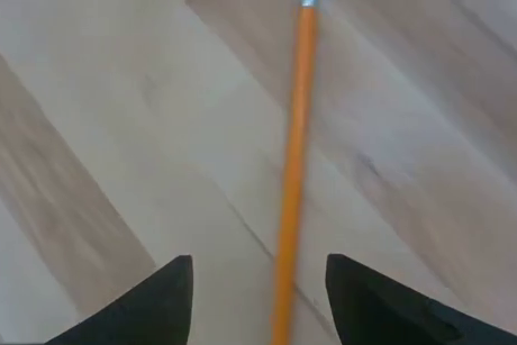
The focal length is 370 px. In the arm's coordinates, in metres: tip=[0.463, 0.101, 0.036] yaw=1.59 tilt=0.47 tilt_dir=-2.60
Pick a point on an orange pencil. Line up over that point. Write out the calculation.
Orange pencil: pixel (291, 191)
Where the gripper would land: (276, 253)
Gap right in the picture ≈ 0.006 m
Gap up in the picture ≈ 0.026 m
Picture right, in the arm's axes = (cos(yaw), sin(yaw)) = (cos(1.59), sin(1.59)) = (-0.019, 1.000)
Picture up, in the arm's axes = (-sin(yaw), cos(yaw)) = (-1.000, -0.019)
Move = gap right × picture right + gap up × picture up = 0.006 × (-0.019, 1.000) + 0.026 × (-1.000, -0.019) = (-0.026, 0.006) m
New position = tip + move = (0.463, 0.101) + (-0.026, 0.006) = (0.437, 0.107) m
Distance to move = √((-0.026)² + 0.006²) = 0.027 m
Already lined up (within 0.02 m)? 0.027 ≥ 0.02, so no
